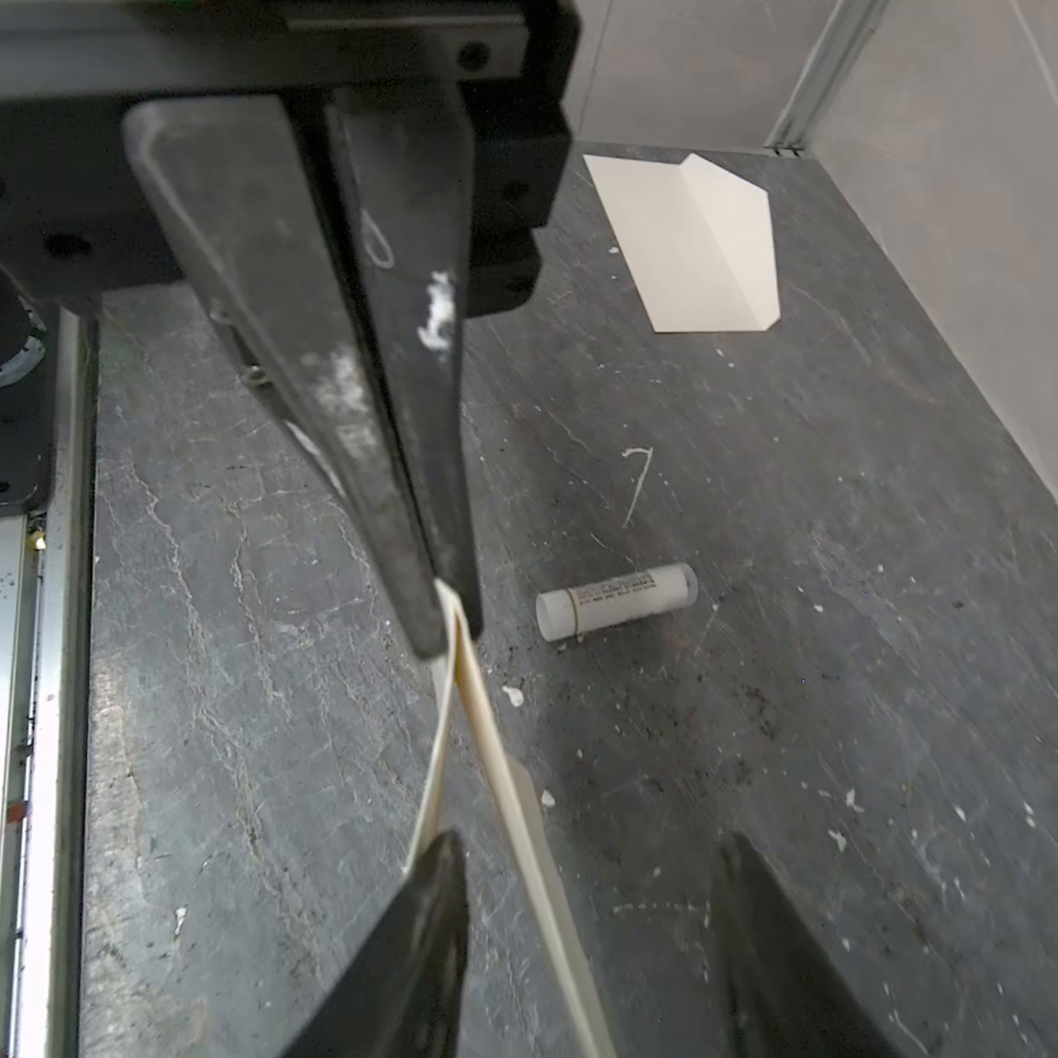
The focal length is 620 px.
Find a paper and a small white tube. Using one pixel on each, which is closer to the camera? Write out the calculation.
Paper: pixel (688, 215), depth: about 60.5 cm
Small white tube: pixel (645, 593), depth: about 36.1 cm
Comparison: 36.1 < 60.5
Closer to the camera: small white tube
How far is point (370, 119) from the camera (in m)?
0.092
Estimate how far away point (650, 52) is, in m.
0.656
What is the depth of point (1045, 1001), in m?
0.337
